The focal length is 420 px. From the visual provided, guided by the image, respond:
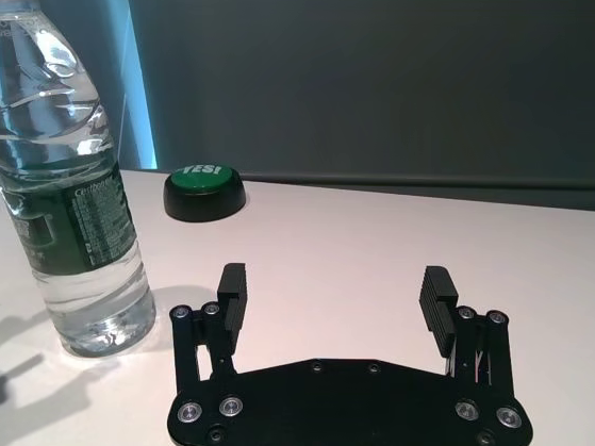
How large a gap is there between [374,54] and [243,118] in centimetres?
33.3

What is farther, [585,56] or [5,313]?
[585,56]

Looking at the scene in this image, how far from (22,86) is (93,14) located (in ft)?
2.752

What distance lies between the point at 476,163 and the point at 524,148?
0.367 ft

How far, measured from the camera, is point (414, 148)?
100.2 centimetres

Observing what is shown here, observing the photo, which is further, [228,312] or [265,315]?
[265,315]

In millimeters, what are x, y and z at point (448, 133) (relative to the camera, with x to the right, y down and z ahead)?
(355, -210, 977)

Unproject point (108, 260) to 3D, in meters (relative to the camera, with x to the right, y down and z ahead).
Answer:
(-0.111, 0.022, 0.247)

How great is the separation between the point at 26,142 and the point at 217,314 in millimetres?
140

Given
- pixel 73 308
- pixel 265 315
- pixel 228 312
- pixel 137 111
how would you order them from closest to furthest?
pixel 228 312
pixel 73 308
pixel 265 315
pixel 137 111

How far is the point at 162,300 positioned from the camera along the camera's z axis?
32.5 centimetres

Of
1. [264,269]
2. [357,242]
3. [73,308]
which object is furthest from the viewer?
[357,242]

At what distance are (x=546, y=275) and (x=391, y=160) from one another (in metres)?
0.706

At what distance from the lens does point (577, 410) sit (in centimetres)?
23.5

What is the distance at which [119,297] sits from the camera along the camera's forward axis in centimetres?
26.3

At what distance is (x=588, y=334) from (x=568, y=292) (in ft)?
0.157

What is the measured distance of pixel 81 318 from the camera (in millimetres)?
257

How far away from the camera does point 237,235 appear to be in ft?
1.330

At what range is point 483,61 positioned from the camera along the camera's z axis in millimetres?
893

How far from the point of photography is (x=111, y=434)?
22.8cm

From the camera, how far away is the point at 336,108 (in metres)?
0.972

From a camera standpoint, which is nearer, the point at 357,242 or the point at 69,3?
the point at 357,242

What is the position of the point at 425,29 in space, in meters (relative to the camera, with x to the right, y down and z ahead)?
(0.269, -0.407, 0.873)
